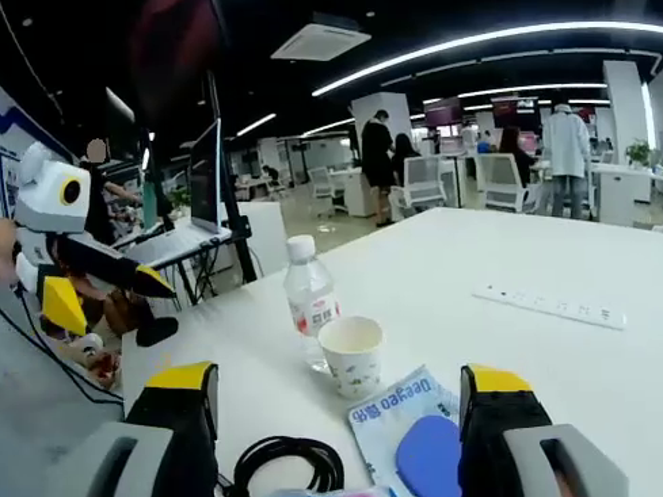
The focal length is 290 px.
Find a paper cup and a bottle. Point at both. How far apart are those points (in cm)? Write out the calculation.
Paper cup: at (351, 340), depth ≈ 31.0 cm
Bottle: at (309, 285), depth ≈ 31.7 cm
Gap in the image plane ≈ 7.9 cm
Depth gap = 31.7 − 31.0 = 0.7 cm
Straight-line distance = √(gap in the image plane² + depth gap²) = √(7.9² + 0.7²) = 7.9 cm
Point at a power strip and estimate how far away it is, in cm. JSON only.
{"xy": [576, 312], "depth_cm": 32.5}
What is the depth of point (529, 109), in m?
2.389
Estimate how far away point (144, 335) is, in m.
0.446
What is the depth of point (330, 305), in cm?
32.9
